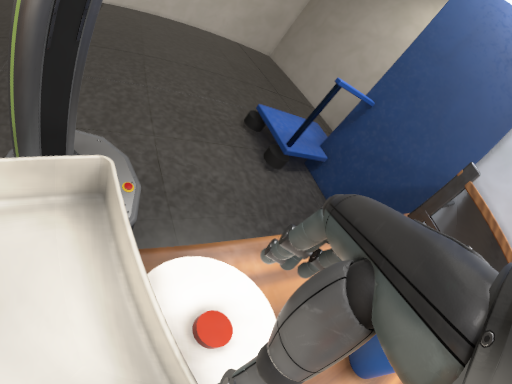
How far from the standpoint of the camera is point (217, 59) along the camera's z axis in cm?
290.6

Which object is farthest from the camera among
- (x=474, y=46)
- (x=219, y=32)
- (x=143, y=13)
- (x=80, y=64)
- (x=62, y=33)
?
(x=219, y=32)

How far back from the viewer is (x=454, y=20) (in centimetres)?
113.9

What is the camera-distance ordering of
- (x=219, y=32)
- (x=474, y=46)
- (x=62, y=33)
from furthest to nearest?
(x=219, y=32) → (x=474, y=46) → (x=62, y=33)

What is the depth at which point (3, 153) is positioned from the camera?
2.662 feet

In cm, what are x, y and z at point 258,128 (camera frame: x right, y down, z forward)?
(2.1, -52.5, 207.9)

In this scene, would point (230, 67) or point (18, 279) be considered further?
point (230, 67)

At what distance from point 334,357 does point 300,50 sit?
15.048ft

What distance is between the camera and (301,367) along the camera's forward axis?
83 millimetres

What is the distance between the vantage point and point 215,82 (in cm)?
242.1

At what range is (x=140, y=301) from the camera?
169 mm

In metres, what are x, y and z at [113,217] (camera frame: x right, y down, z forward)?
(-0.131, 0.023, 0.211)

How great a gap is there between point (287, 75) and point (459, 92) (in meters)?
3.302

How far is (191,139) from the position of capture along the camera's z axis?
5.427 ft

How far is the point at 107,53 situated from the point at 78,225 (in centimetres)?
230.4

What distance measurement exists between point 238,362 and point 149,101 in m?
1.834

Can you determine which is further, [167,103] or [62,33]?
[167,103]

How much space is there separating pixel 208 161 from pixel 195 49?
78.99 inches

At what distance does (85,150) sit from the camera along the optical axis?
84.2cm

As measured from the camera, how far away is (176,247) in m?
0.266

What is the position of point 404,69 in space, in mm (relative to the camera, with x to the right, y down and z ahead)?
(1091, -900, 1517)

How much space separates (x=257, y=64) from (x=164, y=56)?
70.66 inches
